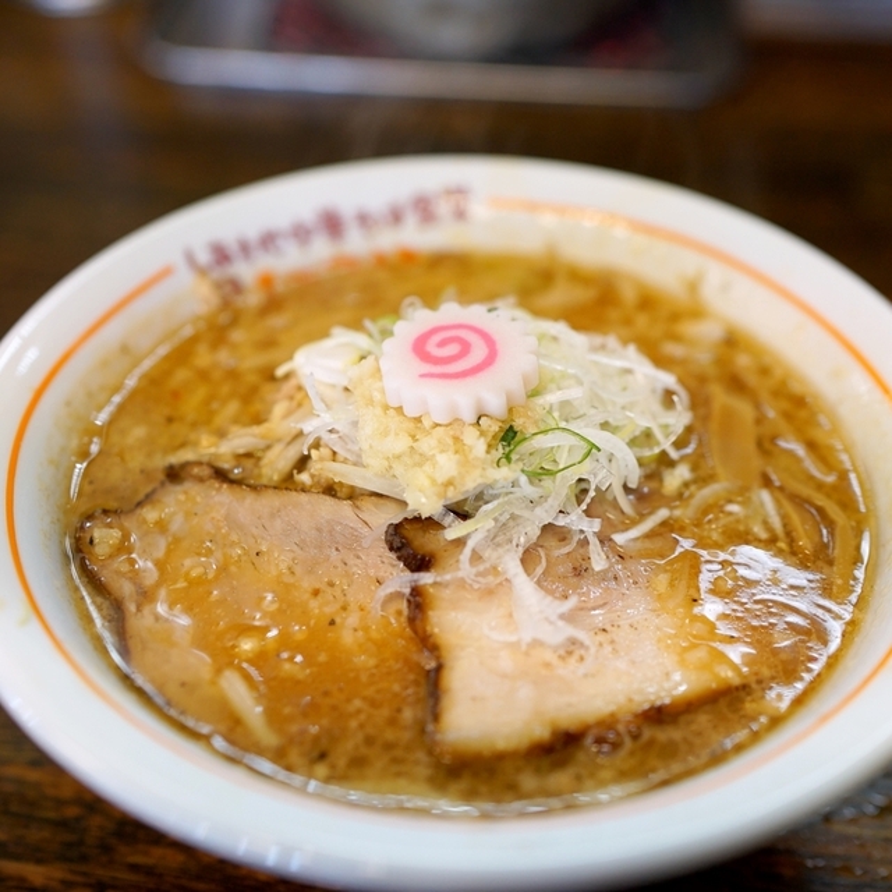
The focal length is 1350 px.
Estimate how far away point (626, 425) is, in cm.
30.7
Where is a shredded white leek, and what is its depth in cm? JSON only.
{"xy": [541, 460], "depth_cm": 28.9}
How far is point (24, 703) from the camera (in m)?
0.24
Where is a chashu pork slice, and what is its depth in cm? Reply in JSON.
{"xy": [558, 679], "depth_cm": 27.0}
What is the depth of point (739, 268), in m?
0.35
